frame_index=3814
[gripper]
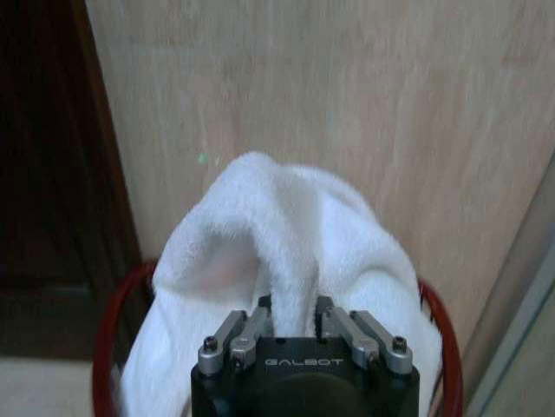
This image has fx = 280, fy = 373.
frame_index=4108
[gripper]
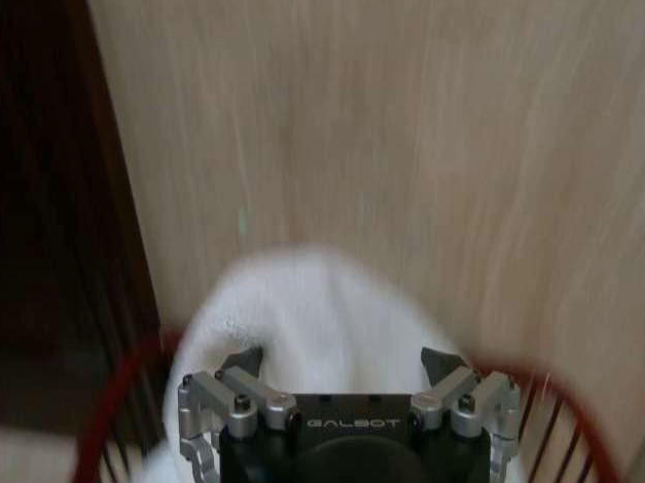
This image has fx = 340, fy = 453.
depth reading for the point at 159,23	24 centimetres
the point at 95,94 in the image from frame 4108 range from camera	25 centimetres
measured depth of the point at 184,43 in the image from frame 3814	30 centimetres
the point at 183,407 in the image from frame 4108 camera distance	15 centimetres
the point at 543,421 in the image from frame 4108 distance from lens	30 centimetres
